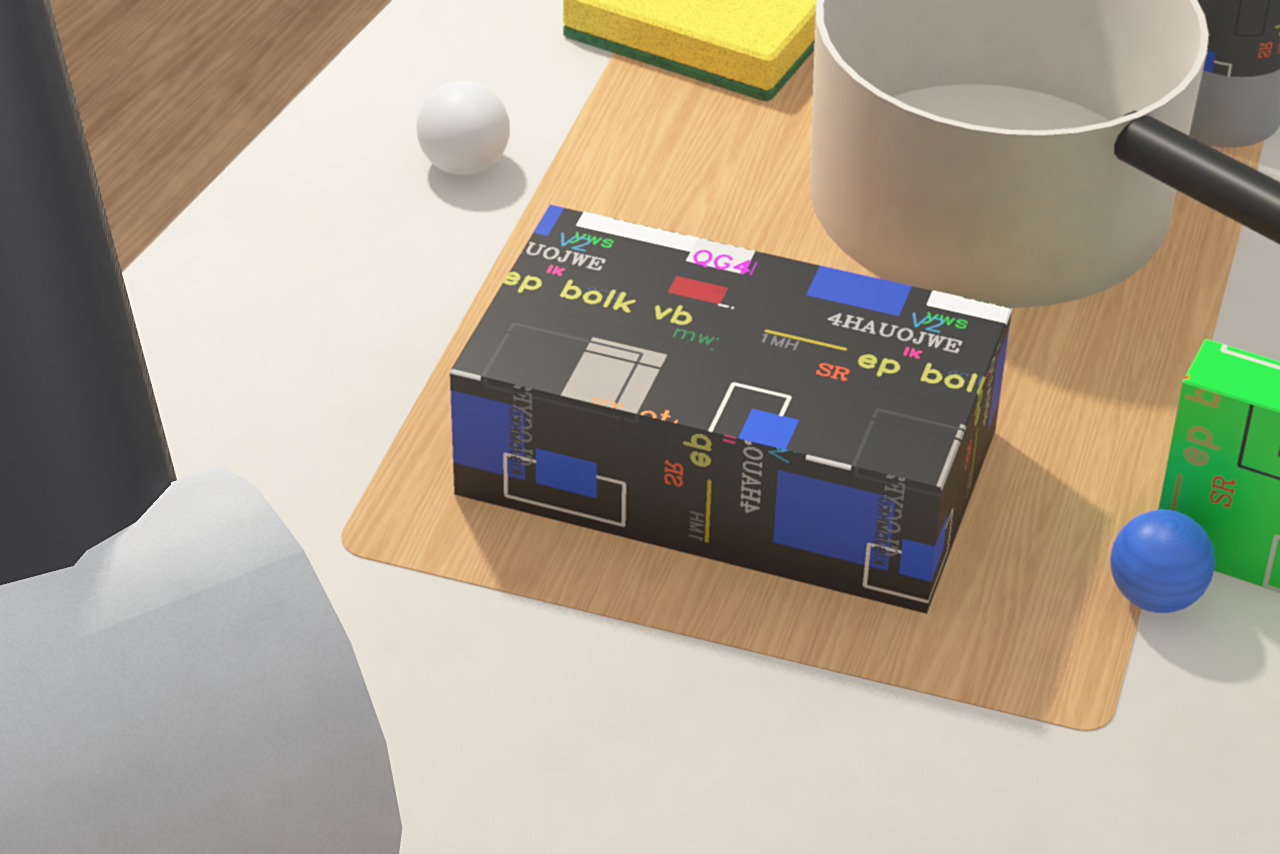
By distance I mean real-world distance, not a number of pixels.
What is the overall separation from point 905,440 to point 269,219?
350 mm

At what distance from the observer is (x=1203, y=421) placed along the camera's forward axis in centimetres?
108.6

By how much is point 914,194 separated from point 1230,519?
20.8 cm

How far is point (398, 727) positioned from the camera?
3.492 ft

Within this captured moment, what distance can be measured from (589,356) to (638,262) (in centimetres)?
6.2

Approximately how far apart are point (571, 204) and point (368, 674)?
0.980ft

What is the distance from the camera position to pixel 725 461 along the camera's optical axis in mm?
1093

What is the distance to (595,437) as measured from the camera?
1108 millimetres

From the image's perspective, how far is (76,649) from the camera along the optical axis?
0.55 m

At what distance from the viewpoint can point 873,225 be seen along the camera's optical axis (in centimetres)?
124.9

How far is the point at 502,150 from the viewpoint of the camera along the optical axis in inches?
51.27

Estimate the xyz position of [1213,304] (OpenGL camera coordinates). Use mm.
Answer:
(251, 54, -1254)

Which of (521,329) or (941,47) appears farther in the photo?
(941,47)

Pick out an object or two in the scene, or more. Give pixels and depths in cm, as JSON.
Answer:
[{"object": "ball", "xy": [1162, 561], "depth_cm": 108.7}, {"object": "pot", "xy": [1015, 184], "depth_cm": 120.3}]

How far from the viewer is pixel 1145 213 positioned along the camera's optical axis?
124.5cm

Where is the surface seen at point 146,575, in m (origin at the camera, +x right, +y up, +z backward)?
(-0.096, -0.029, -0.559)

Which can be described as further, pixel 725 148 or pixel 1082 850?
pixel 725 148

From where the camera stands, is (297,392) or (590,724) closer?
(590,724)
